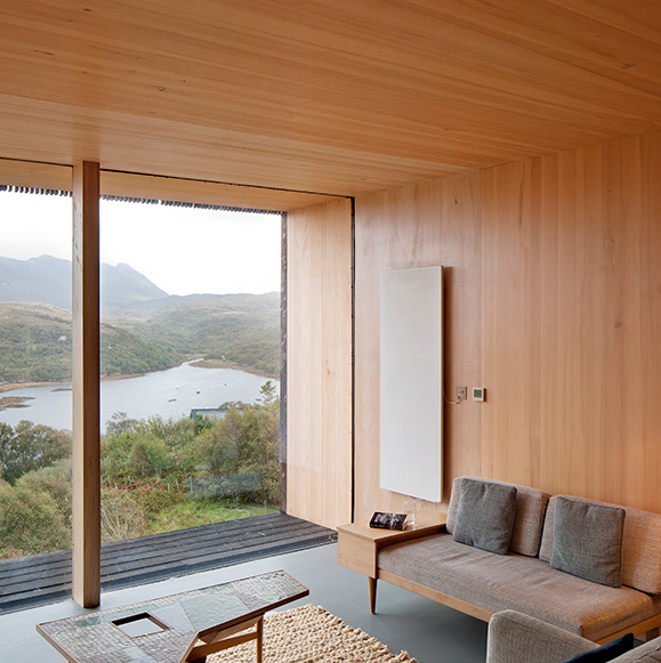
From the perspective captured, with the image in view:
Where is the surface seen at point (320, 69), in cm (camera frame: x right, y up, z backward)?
(-4, 99, -290)

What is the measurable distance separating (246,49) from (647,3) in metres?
1.29

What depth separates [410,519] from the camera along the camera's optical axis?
5.20 metres

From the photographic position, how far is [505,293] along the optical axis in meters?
4.78

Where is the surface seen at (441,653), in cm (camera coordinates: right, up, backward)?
(58, -168, -384)

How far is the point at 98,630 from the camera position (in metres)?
3.09

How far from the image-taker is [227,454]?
19.5ft

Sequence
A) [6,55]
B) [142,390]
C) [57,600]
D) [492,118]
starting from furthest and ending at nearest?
[142,390] → [57,600] → [492,118] → [6,55]

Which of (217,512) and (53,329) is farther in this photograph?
(217,512)

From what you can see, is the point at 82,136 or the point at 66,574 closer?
the point at 82,136

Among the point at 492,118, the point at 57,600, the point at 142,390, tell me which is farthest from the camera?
the point at 142,390

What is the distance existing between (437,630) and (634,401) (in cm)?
166

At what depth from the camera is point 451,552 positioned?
14.0ft

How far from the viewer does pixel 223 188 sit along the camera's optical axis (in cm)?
562

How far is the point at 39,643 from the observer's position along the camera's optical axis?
389 centimetres

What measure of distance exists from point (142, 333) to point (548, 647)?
12.1 ft

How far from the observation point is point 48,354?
481 cm

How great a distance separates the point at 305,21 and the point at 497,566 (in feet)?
9.65

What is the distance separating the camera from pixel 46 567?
4657 mm

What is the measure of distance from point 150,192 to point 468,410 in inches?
108

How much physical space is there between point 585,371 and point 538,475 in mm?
711

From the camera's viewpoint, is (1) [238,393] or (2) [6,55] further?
(1) [238,393]

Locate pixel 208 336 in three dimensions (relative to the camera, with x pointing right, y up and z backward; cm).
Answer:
(-98, -4, -589)
